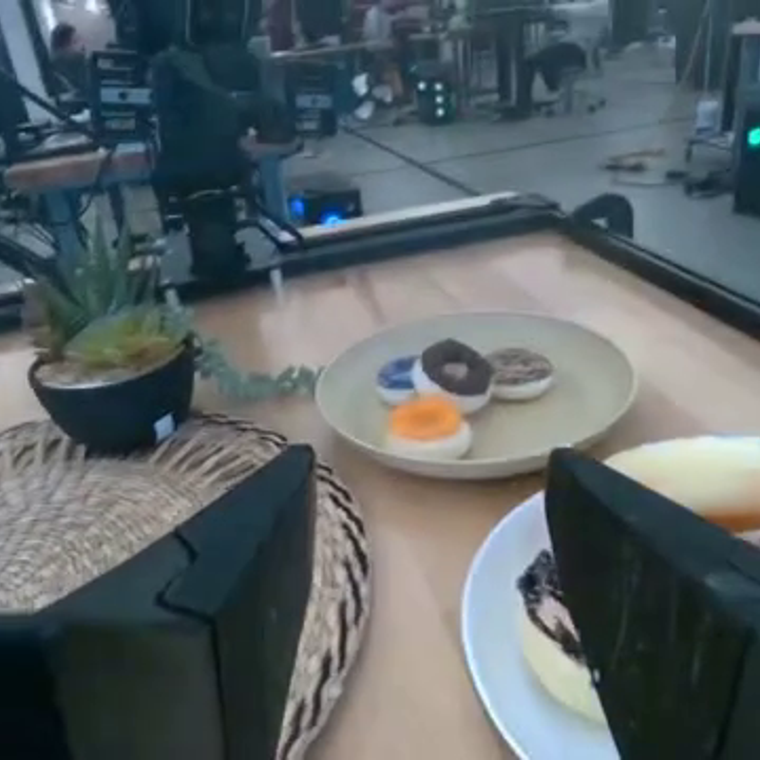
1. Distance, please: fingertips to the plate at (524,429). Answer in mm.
about 309 mm
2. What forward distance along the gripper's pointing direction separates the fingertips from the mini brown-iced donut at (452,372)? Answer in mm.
about 305 mm
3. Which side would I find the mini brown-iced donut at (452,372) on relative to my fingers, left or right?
right
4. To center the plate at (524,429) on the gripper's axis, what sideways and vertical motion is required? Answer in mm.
81 mm right, then 117 mm down
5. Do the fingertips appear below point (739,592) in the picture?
no
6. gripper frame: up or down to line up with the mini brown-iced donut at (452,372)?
down
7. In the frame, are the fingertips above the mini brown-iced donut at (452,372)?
no
